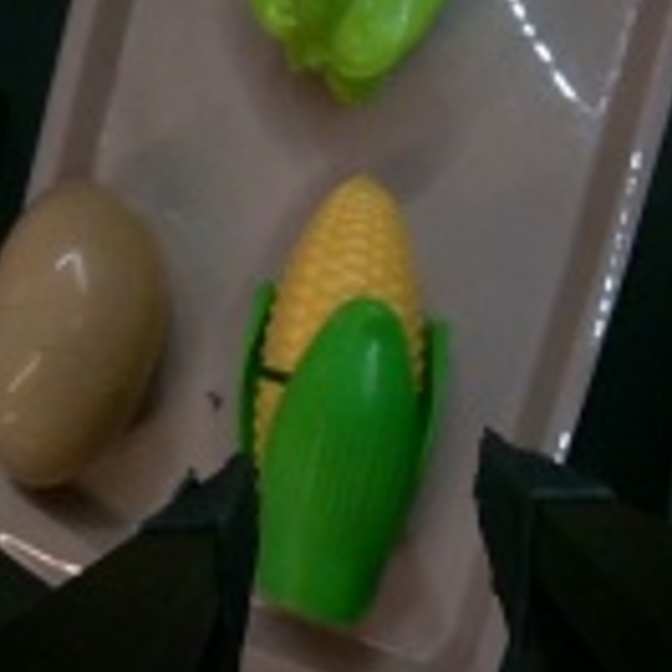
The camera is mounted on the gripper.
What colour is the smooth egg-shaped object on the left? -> Brownish tan
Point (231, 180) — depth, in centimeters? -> 24.5 centimeters.
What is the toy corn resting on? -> The toy corn is lying on a pale tray.
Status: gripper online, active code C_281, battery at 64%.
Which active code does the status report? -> The active code is C_281.
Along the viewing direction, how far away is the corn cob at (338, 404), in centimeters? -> 19.4 centimeters.
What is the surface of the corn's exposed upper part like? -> Bumpy rows of kernels
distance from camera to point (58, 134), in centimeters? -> 24.3 centimeters.
